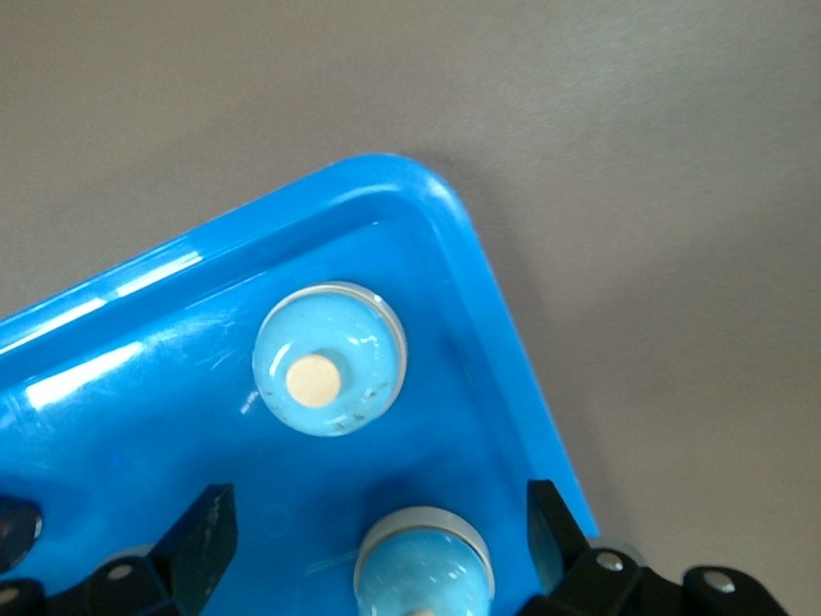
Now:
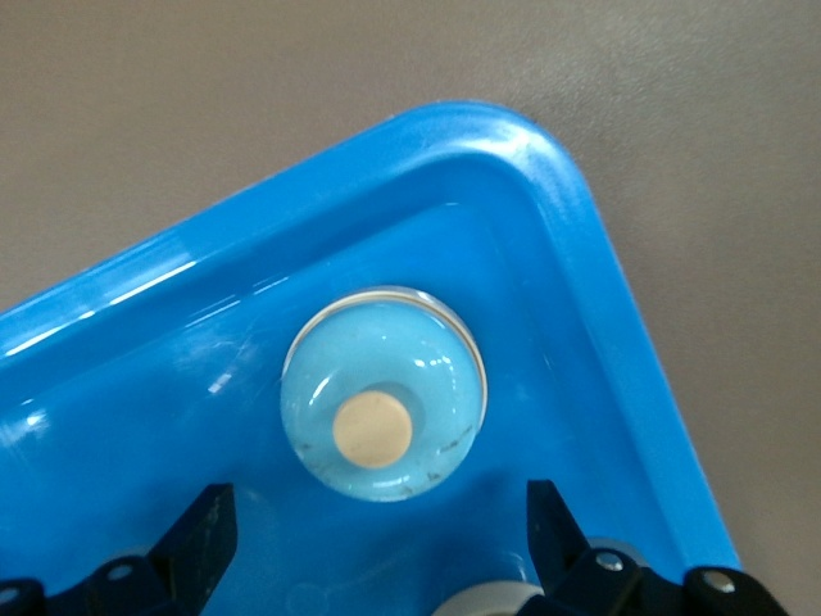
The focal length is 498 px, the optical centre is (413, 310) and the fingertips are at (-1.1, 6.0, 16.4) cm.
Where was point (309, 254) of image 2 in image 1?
[278, 257]
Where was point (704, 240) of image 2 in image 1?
[570, 253]
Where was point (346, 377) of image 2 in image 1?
[297, 345]
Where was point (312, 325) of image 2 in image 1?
[277, 308]
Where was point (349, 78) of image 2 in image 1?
[310, 126]
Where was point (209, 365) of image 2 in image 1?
[203, 337]
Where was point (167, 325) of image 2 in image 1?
[173, 307]
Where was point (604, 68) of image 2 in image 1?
[497, 124]
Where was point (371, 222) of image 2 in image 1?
[324, 234]
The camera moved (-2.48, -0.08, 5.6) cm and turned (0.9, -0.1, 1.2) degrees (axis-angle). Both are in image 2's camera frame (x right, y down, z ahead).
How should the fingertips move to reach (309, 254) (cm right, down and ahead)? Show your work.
In image 1: (278, 257)
Lens distortion: small
Without the rotation = (278, 257) rotated by (-0.9, 0.1, -1.2) degrees = (278, 268)
Disparity in x = 278 - 309 = -31 px
Pixels from centre = 278 - 413 = -135 px
Depth = (focal length * move right - pixels from centre * move ahead) / disparity = (498 * (-2.48) - (-135) * 5.6) / (-31) = (-1235.04 - (-756)) / (-31) = -479.04 / (-31) = 15.5 cm
Right of the camera = (x - centre x) * depth / focal length = (309 - 413) * 15.5 / 498 = -3.2 cm
Down from the camera = (y - centre y) * depth / focal length = (254 - 310) * 15.5 / 498 = -1.7 cm
Offset = (right, down, depth) - fingertips = (-3.2, -1.7, 15.5) - (-1.1, 6.0, 16.4) = (-2.1, -7.7, -0.9) cm
If I closed now, would that point be between the fingertips? no
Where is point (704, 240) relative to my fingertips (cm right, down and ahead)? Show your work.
In image 1: (570, 253)
Lens distortion: small
Without the rotation = (570, 253) rotated by (-0.9, 0.1, -1.2) degrees = (570, 258)
Disparity in x = 570 - 704 = -134 px
Pixels from centre = 570 - 413 = 157 px
Depth = (focal length * move right - pixels from centre * move ahead) / disparity = (498 * (-2.48) - 157 * 5.6) / (-134) = (-1235.04 - 879.2) / (-134) = -2114.24 / (-134) = 15.8 cm
Right of the camera = (x - centre x) * depth / focal length = (704 - 413) * 15.8 / 498 = 9.2 cm
Down from the camera = (y - centre y) * depth / focal length = (240 - 310) * 15.8 / 498 = -2.2 cm
Offset = (right, down, depth) - fingertips = (9.2, -2.2, 15.8) - (-1.1, 6.0, 16.4) = (10.3, -8.2, -0.6) cm
If I closed now, would that point be between the fingertips? no
